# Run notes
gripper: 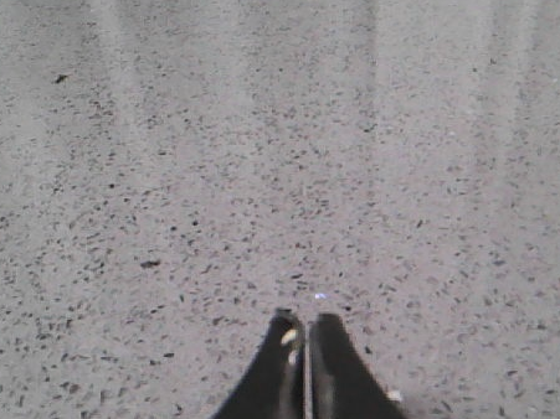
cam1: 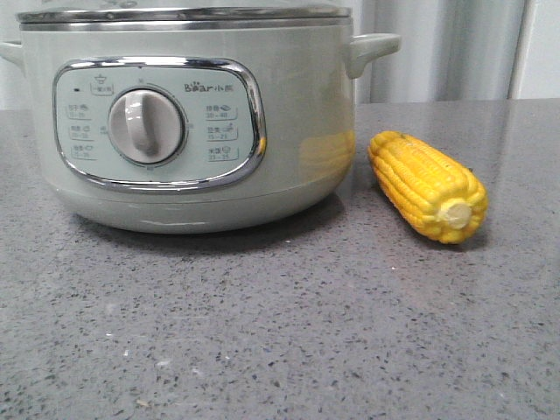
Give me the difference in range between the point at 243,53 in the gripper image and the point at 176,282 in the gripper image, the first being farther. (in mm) 133 millimetres
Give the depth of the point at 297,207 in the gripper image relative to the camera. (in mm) 217 millimetres
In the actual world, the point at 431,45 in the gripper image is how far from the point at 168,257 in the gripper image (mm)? 193 millimetres
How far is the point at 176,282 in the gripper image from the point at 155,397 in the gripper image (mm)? 41 millimetres
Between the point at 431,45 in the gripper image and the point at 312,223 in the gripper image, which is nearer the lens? the point at 312,223 in the gripper image
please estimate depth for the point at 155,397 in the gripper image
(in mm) 160 millimetres
